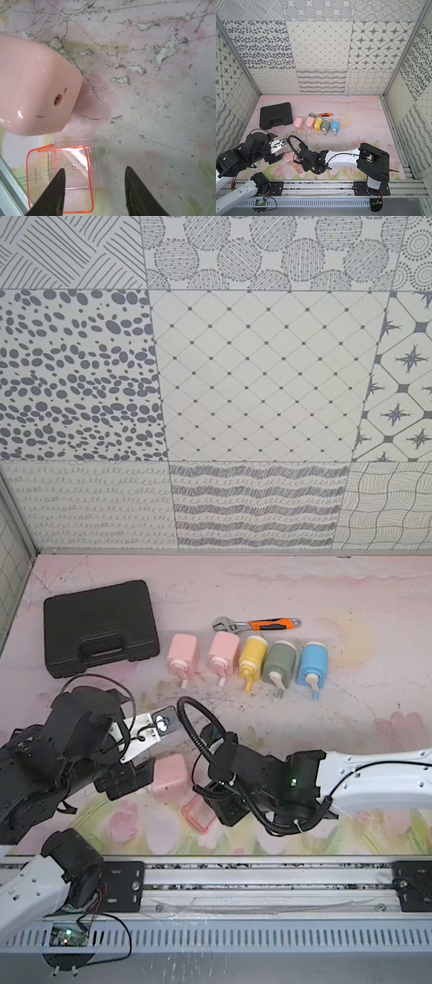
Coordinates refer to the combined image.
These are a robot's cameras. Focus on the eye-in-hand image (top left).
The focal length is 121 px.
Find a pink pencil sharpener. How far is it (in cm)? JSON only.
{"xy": [19, 82], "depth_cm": 6.7}
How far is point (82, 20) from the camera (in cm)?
15.1
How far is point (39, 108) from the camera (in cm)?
7.0
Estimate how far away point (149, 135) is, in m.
0.12
